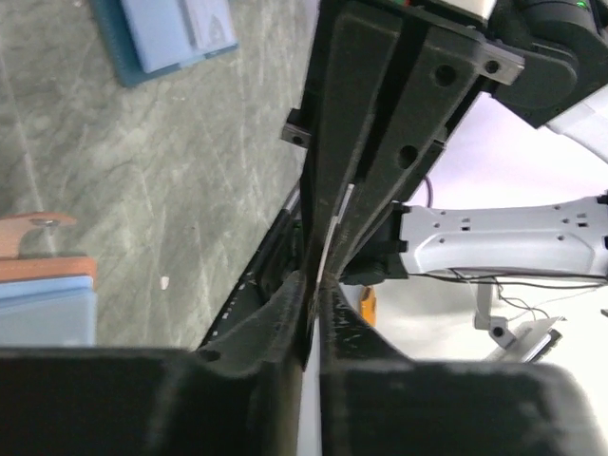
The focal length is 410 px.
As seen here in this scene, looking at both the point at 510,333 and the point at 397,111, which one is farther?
the point at 510,333

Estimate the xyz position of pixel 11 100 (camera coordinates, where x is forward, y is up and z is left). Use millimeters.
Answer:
(204, 61, 140)

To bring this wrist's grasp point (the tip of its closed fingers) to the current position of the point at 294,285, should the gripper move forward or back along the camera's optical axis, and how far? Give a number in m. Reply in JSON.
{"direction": "back", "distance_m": 0.026}

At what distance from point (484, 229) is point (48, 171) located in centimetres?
36.1

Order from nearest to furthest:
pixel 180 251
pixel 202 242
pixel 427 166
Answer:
1. pixel 427 166
2. pixel 180 251
3. pixel 202 242

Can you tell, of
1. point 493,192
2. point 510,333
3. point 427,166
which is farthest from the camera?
point 510,333

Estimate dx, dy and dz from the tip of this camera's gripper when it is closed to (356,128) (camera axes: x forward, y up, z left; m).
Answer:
(0.006, 0.056, -0.017)

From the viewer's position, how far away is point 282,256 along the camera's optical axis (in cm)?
47.9

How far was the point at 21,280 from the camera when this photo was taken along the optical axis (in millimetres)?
207

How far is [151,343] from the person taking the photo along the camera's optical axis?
29.6 centimetres

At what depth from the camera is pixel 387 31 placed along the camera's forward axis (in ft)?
0.445

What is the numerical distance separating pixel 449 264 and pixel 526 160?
0.339m

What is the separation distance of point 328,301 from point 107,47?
0.232m

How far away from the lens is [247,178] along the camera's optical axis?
0.421 meters

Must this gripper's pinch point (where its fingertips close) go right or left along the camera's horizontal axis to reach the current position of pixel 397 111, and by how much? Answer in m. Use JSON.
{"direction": "right", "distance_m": 0.031}

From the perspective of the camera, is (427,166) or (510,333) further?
(510,333)

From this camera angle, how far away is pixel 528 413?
0.098 feet

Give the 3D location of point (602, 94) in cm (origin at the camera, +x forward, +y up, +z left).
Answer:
(22.2, 7.7, -17.1)

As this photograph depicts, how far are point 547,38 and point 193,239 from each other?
276 millimetres

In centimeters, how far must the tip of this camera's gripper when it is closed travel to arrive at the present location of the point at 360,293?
77.3

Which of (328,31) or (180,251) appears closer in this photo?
(328,31)

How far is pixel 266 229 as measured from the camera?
464 millimetres

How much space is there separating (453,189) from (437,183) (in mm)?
31

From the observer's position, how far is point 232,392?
1.68 inches

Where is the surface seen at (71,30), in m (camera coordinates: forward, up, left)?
(0.233, 0.109, 0.128)

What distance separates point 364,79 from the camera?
0.146 metres

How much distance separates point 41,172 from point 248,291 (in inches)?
9.37
